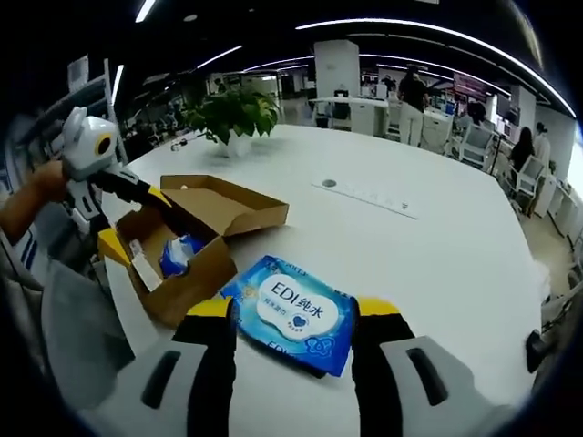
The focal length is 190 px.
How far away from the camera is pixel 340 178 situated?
0.53 metres

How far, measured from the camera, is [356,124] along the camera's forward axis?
8.991ft

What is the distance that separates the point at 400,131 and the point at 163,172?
107.77 inches

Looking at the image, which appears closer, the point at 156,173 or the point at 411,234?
the point at 411,234

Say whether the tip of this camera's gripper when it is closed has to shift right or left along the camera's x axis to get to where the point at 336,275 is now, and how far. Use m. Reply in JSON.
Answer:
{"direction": "right", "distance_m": 0.059}

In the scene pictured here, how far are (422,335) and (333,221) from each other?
279 millimetres

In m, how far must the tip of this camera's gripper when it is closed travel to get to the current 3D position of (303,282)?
0.13

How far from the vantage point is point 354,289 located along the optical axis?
0.880 feet

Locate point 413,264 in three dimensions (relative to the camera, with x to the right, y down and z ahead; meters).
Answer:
(0.214, 0.088, 0.285)

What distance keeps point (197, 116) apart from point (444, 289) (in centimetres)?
90.3

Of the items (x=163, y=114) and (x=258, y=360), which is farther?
(x=163, y=114)

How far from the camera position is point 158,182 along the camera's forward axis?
673mm

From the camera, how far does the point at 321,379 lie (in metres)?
0.17

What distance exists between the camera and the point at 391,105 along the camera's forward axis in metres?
2.25

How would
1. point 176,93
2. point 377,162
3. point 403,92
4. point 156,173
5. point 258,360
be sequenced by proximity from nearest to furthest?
point 258,360
point 377,162
point 156,173
point 403,92
point 176,93

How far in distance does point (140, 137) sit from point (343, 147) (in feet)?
9.41

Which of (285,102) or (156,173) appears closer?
(156,173)

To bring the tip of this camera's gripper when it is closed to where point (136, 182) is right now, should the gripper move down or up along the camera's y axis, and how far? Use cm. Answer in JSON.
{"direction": "up", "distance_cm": 9.8}

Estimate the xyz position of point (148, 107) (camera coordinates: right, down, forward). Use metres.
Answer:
(-4.501, -3.364, 4.041)

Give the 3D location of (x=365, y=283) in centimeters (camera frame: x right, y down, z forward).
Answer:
(11.5, 10.8, 27.3)

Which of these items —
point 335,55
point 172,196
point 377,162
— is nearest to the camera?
point 172,196

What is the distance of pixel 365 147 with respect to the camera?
2.414 feet

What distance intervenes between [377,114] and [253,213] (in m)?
3.09

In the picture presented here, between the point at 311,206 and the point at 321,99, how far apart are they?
351.7 cm

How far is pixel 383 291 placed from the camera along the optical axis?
256 millimetres

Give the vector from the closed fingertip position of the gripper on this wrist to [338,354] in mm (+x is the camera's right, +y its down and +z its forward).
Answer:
(38, 96, 35)

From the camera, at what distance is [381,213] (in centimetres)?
40.2
